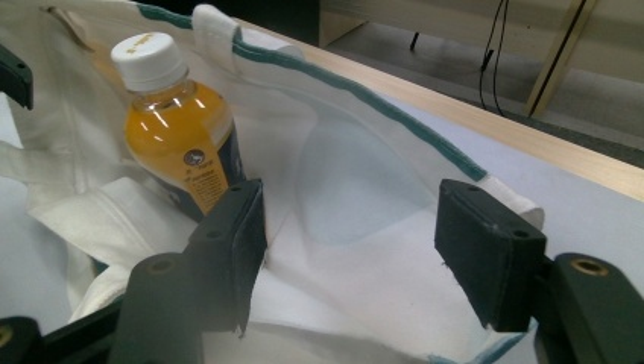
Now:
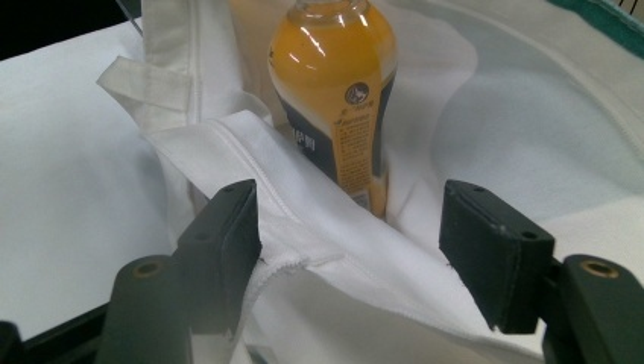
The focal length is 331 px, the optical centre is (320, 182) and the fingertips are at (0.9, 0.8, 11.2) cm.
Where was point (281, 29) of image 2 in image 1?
[129, 115]
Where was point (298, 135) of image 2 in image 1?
[167, 192]
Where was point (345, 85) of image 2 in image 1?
[182, 152]
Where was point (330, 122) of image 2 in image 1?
[181, 180]
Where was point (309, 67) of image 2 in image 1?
[158, 140]
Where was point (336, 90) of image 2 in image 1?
[178, 156]
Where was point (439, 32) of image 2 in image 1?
[277, 96]
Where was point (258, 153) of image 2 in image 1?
[131, 211]
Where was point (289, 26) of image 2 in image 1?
[134, 113]
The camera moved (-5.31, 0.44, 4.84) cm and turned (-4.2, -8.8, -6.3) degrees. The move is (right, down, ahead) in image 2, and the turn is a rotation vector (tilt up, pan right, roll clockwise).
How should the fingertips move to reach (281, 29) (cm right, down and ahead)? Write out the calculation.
Same point in image 1: (129, 115)
Lens distortion: small
With the camera's turn undone = (129, 115) rotated by (4.2, 8.8, 6.3) degrees = (198, 78)
Parallax in x = 198 − 281 = -83 px
Pixels from centre = 198 − 320 = -122 px
Depth = (focal length × move right − pixels from centre × move ahead) ÷ parallax = (331 × (-5.31) − (-122) × 4.84) ÷ (-83) = (-1757.61 − (-590.48)) ÷ (-83) = -1167.13 ÷ (-83) = 14.1 cm
Right of the camera = (x − centre x) × depth ÷ focal length = (281 − 320) × 14.1 ÷ 331 = -1.7 cm
Down from the camera = (y − centre y) × depth ÷ focal length = (29 − 182) × 14.1 ÷ 331 = -6.5 cm
Offset = (right, down, depth) − fingertips = (-1.7, -6.5, 14.1) − (0.9, 0.8, 11.2) = (-2.6, -7.3, 2.9) cm
If I closed now, would that point be between the fingertips? no
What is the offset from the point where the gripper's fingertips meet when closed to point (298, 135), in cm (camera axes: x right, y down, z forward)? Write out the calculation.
Same point in image 1: (167, 192)
Lens distortion: small
With the camera's turn undone = (167, 192) rotated by (4.2, 8.8, 6.3) degrees = (226, 155)
Parallax in x = 226 − 298 = -72 px
Pixels from centre = 226 − 320 = -94 px
Depth = (focal length × move right − pixels from centre × move ahead) ÷ parallax = (331 × (-5.31) − (-94) × 4.84) ÷ (-72) = (-1757.61 − (-454.96)) ÷ (-72) = -1302.65 ÷ (-72) = 18.1 cm
Right of the camera = (x − centre x) × depth ÷ focal length = (298 − 320) × 18.1 ÷ 331 = -1.2 cm
Down from the camera = (y − centre y) × depth ÷ focal length = (135 − 182) × 18.1 ÷ 331 = -2.6 cm
Offset = (right, down, depth) − fingertips = (-1.2, -2.6, 18.1) − (0.9, 0.8, 11.2) = (-2.1, -3.4, 6.9) cm
If I closed now, would that point be between the fingertips? no
